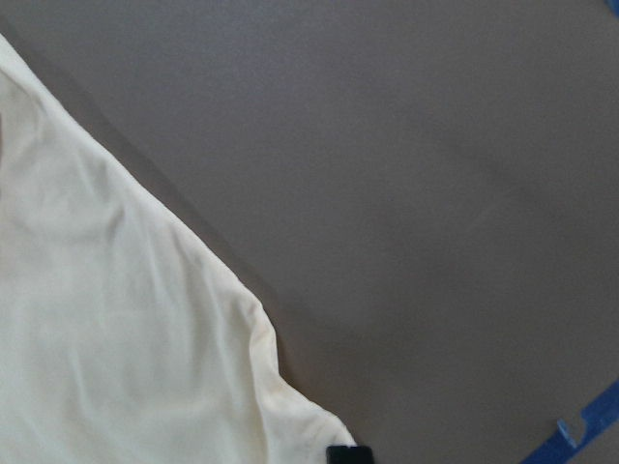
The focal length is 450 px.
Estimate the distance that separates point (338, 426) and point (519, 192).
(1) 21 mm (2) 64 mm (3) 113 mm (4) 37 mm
3
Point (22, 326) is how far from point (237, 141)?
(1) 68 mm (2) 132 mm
2
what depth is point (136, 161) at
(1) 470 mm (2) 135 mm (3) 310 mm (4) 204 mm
4
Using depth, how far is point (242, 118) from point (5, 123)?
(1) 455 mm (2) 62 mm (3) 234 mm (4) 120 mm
4
